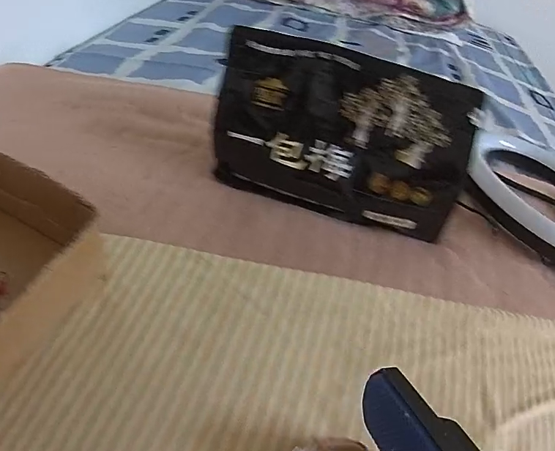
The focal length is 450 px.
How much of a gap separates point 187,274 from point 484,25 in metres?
1.500

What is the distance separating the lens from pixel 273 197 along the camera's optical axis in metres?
0.435

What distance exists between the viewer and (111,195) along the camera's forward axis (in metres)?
0.400

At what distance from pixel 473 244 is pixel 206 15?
765 millimetres

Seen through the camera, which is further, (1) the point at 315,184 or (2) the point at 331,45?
(1) the point at 315,184

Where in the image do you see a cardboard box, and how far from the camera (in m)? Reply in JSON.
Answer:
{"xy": [51, 288], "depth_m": 0.257}

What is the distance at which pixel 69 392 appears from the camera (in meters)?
0.252

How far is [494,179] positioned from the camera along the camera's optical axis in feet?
1.509

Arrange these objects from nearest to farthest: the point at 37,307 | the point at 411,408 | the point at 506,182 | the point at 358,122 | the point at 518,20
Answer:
the point at 411,408 < the point at 37,307 < the point at 358,122 < the point at 506,182 < the point at 518,20

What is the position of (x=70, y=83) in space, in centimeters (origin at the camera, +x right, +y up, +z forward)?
(-27.5, 19.8, 54.7)

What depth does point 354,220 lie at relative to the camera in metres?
0.425

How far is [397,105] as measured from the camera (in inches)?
14.61

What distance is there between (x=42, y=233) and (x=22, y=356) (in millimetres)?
120

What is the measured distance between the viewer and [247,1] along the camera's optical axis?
1020mm

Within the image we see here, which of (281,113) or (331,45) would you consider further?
(281,113)

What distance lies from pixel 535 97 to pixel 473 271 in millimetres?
716

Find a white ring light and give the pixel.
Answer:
[542, 208]

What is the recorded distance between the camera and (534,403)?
0.971 ft

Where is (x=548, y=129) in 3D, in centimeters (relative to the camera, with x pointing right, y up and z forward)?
(54.4, 18.1, 75.5)
